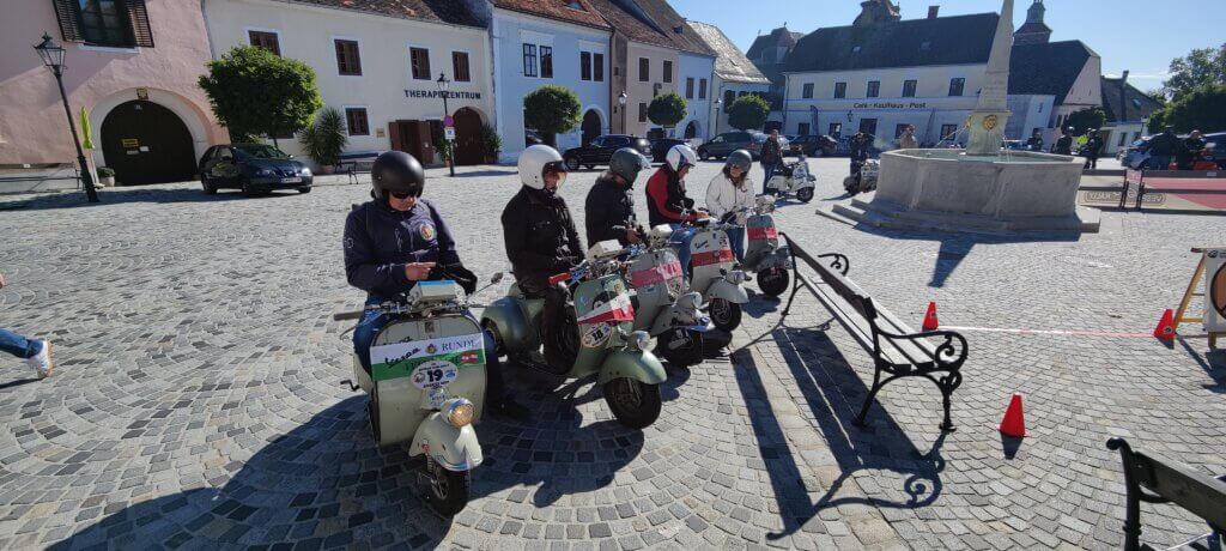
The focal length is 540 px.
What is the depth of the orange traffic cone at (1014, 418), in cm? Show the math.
Opposite edges: (1015, 393), (1013, 438)
True size ≈ 31.7 cm
Size in the image = sqrt((1015 - 1013)^2 + (438 - 393)^2) = 45 px
Depth = focal length * true size / size in the image = 540 * 31.7 / 45 = 380.4 cm
